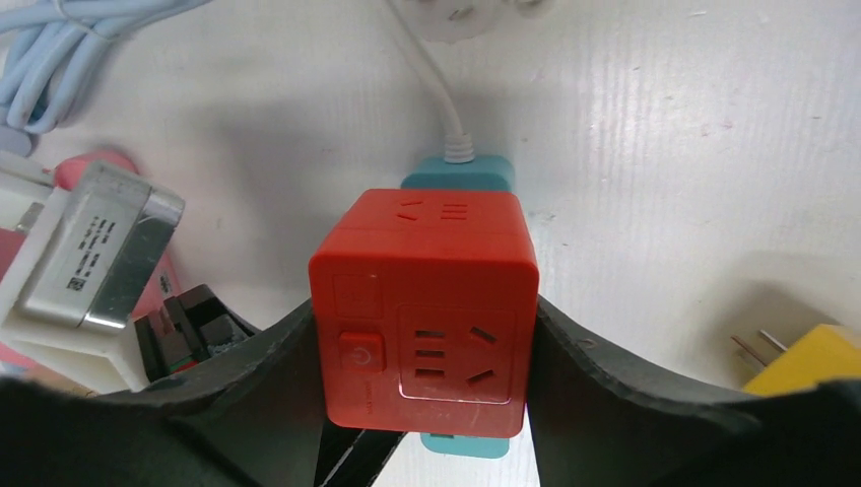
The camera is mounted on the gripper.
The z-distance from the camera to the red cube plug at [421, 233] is 118 mm.
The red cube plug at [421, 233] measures 57 mm across.
